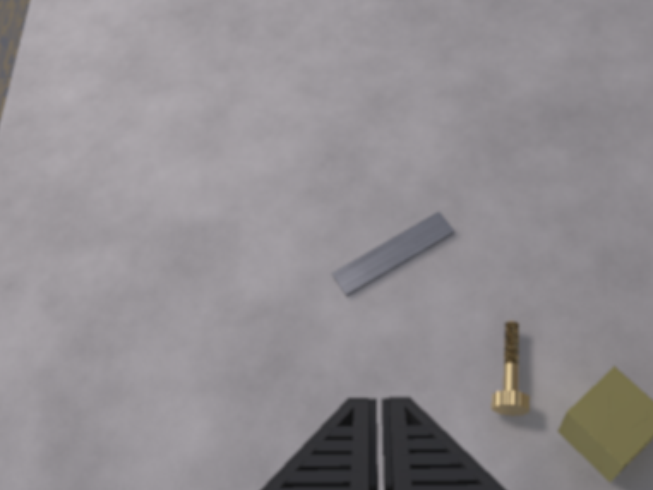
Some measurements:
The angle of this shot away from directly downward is 30 degrees.
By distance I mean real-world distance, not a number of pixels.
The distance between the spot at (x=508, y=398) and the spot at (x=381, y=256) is 11.2 cm.
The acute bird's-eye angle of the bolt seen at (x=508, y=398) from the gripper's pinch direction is 83 degrees.
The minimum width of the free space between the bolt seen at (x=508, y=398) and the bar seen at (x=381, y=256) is 6.5 cm.
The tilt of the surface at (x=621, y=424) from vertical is 90 degrees.
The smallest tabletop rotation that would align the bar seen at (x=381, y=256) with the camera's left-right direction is 30 degrees.
